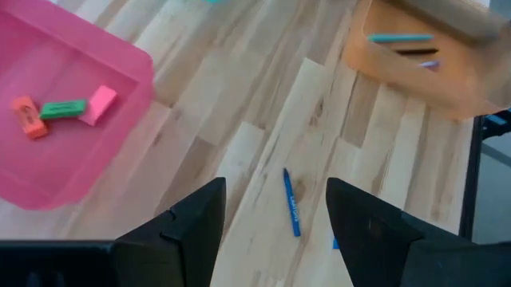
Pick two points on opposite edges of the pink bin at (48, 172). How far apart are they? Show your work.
Physical size: about 20.3 cm
Opposite edges: (77, 16), (77, 201)
Apparent size = 201 - 16 = 185 px
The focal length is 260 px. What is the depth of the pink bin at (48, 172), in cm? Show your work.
Distance = focal length * physical size / apparent size = 260 * 20.3 / 185 = 28.5 cm
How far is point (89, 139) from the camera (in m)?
0.310
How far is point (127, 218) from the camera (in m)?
0.297
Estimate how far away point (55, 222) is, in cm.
28.1
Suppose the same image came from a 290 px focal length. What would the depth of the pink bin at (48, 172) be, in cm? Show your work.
Distance = focal length * physical size / apparent size = 290 * 20.3 / 185 = 31.8 cm
